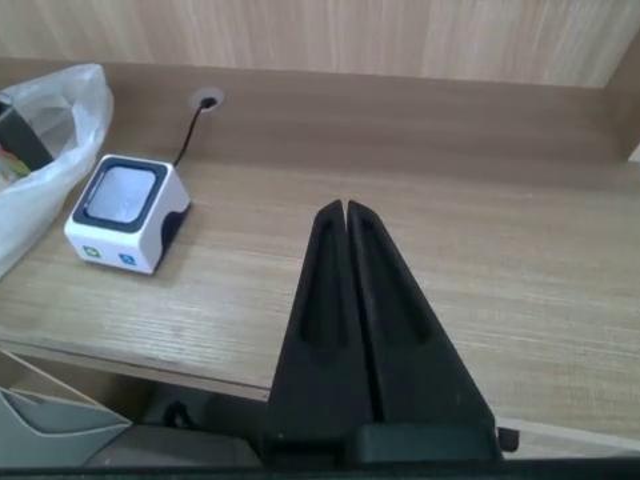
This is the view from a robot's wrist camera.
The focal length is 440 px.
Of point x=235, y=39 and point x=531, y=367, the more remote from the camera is point x=235, y=39.
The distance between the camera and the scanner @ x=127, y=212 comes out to 44.2 centimeters.
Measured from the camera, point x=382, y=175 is 52.8 centimeters away.
